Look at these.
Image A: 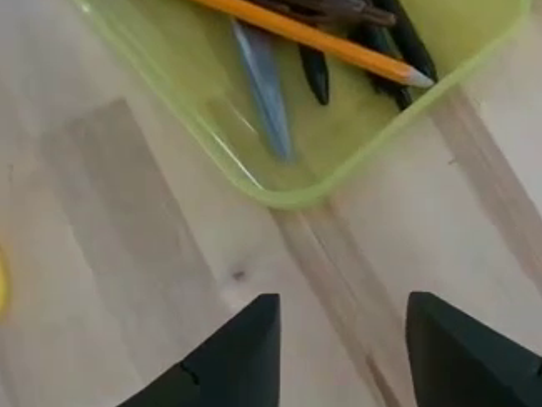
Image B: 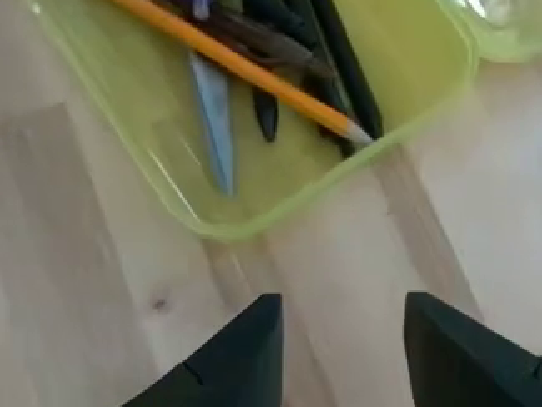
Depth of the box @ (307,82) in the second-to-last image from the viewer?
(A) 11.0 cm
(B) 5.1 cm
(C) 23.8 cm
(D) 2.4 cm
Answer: C
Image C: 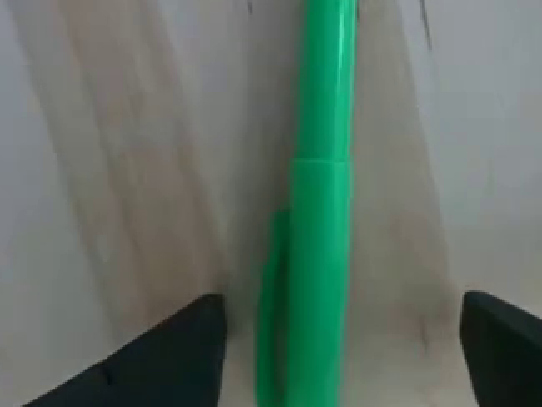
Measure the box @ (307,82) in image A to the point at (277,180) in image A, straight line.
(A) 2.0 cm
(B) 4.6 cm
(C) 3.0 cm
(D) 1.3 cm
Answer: B
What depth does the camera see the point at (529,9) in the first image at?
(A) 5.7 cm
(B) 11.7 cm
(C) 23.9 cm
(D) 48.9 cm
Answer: C
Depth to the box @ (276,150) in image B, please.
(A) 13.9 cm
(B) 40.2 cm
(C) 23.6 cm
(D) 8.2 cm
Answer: C
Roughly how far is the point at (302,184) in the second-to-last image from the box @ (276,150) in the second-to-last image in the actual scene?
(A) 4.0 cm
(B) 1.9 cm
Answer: B
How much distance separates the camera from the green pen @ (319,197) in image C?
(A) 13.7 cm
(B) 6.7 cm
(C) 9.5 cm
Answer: C
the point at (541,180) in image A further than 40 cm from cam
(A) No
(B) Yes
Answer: A
